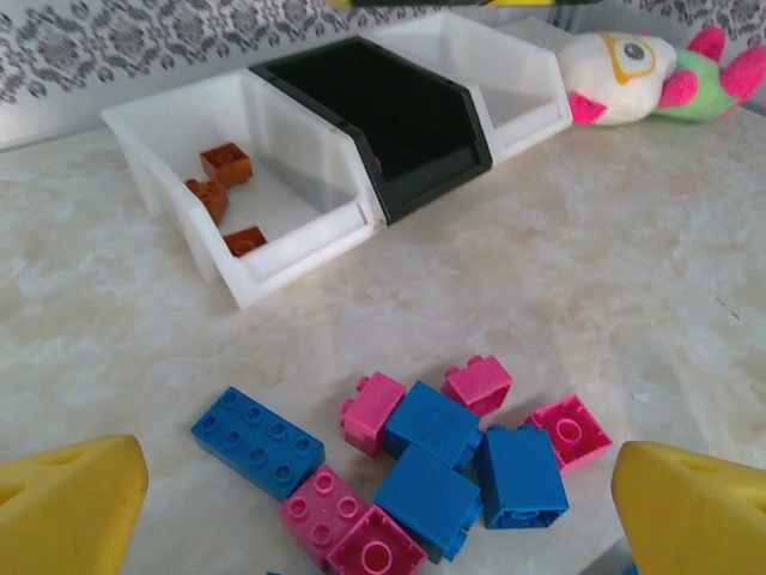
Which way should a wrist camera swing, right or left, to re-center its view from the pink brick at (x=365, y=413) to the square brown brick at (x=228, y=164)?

Left

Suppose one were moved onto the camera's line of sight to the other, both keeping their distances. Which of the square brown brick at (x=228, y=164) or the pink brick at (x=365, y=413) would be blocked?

The square brown brick

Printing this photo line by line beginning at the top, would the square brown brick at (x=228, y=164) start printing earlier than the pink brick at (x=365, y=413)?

Yes

